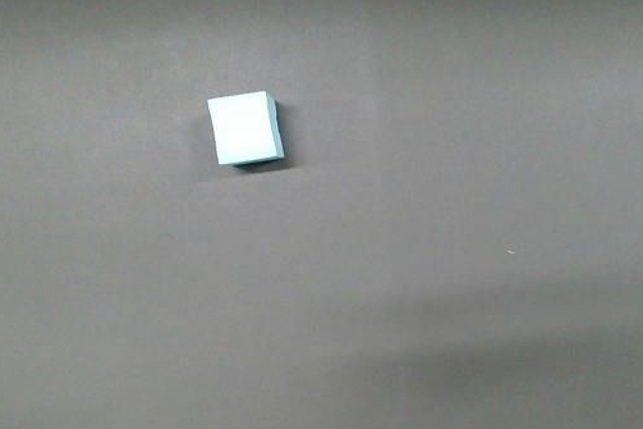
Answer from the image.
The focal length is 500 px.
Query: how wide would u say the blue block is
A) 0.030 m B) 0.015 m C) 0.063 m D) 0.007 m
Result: C
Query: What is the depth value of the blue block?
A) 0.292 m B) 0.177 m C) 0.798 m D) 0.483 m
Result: D
